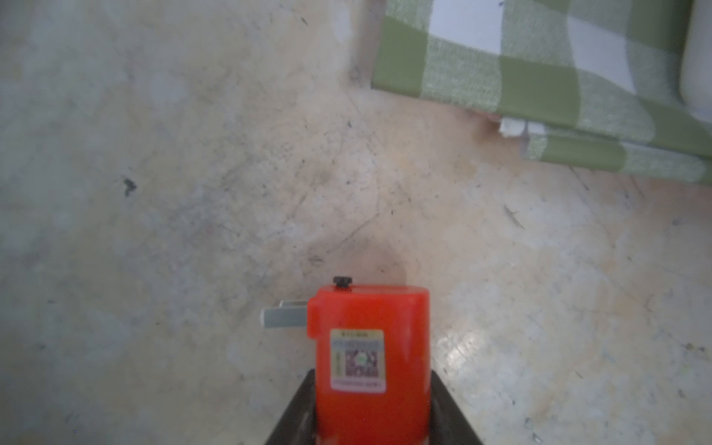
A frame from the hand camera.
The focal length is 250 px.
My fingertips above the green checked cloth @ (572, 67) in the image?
no
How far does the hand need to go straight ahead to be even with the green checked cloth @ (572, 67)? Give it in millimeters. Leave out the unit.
55
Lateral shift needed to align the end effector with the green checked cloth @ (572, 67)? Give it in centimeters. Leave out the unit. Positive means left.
-8.3
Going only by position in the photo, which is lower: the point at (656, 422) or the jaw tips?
the point at (656, 422)
